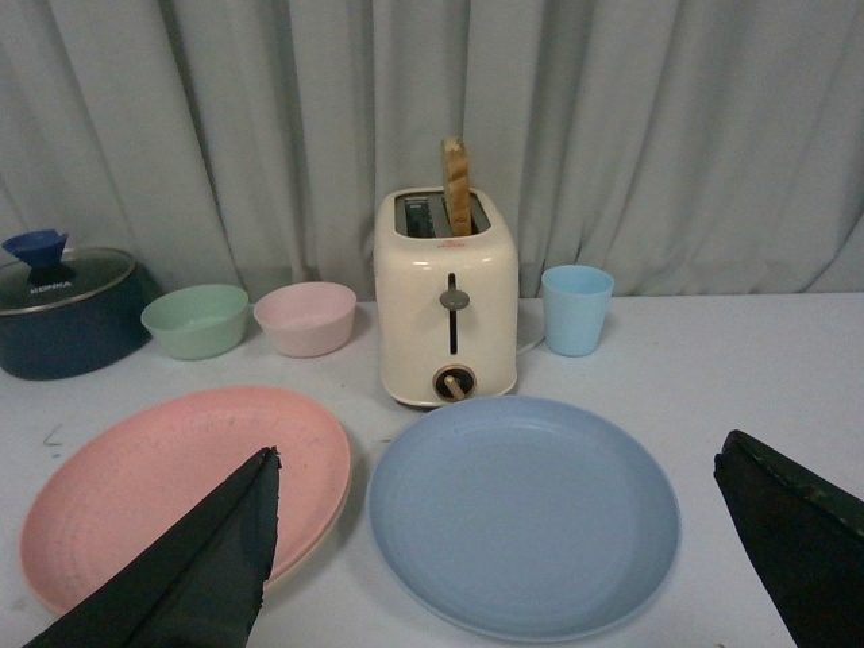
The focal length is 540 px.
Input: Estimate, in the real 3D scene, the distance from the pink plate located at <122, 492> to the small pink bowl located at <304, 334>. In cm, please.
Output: ~23.6 cm.
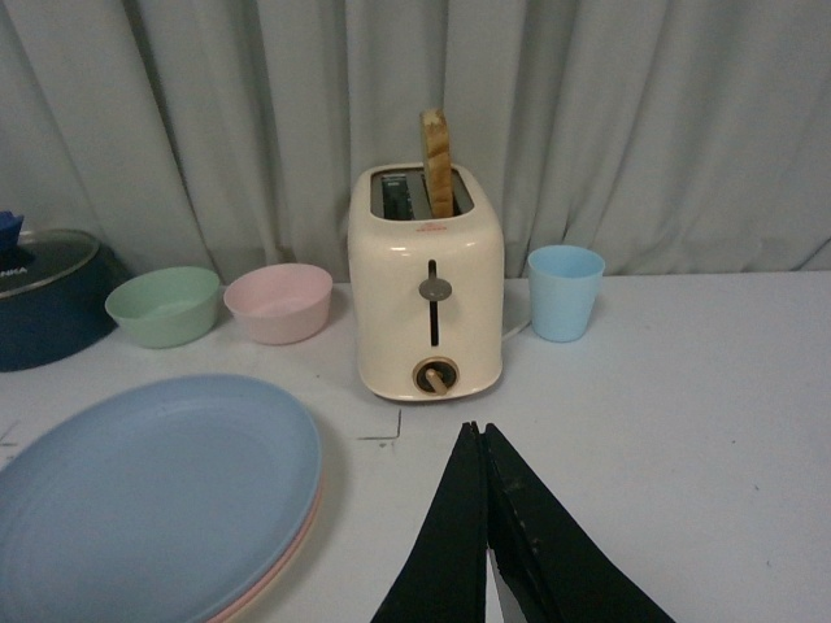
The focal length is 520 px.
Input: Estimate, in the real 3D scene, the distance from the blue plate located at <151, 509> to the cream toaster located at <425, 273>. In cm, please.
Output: ~26.7 cm.
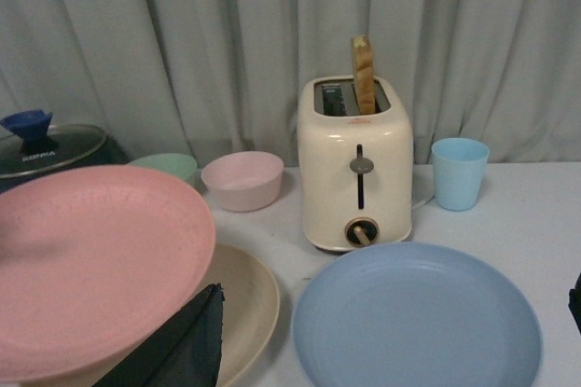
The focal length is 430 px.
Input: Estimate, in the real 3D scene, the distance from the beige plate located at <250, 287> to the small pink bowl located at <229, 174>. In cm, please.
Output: ~26.0 cm.
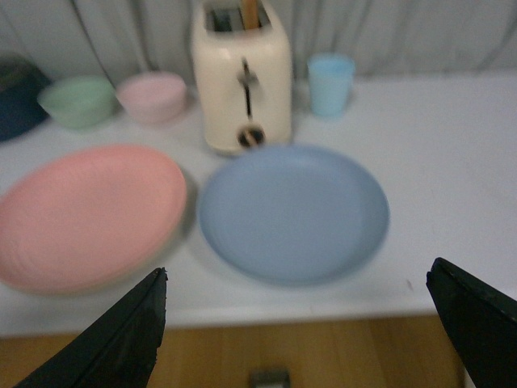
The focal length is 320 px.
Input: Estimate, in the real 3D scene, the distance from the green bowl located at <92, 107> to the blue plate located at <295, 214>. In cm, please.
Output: ~40.2 cm.
